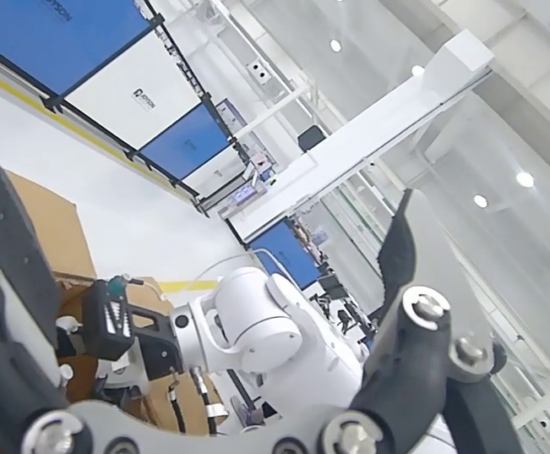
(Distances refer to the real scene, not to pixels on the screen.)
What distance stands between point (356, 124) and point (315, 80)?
2476 mm

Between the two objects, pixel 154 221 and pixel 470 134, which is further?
pixel 470 134

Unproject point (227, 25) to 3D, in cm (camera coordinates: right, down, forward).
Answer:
(-102.1, -461.8, 875.7)

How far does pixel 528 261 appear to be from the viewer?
9418 millimetres

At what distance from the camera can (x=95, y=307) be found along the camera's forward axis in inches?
13.78

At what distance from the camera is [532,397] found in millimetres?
9779

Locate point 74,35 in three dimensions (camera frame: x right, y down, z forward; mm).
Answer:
(-1319, -1270, 2384)

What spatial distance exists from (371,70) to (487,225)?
430.1 cm

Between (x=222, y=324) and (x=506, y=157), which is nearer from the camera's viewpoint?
(x=222, y=324)

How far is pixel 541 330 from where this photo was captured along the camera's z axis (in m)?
9.543

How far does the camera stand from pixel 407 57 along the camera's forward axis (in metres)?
8.002

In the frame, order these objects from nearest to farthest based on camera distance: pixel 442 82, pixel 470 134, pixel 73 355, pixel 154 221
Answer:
pixel 73 355
pixel 154 221
pixel 442 82
pixel 470 134

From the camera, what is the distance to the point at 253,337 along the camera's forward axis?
1.415ft

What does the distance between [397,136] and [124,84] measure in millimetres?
5401

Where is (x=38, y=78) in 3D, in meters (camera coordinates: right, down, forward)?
(-1.620, -1.017, 2.462)

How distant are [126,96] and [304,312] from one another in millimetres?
3218

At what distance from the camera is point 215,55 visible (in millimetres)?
8726

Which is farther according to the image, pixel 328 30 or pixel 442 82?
pixel 328 30

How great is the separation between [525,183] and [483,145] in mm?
975

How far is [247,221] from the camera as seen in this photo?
24.622 feet

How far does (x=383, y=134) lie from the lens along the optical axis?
7.166 metres

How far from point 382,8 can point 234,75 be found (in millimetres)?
3253

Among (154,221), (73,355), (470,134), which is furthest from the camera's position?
(470,134)
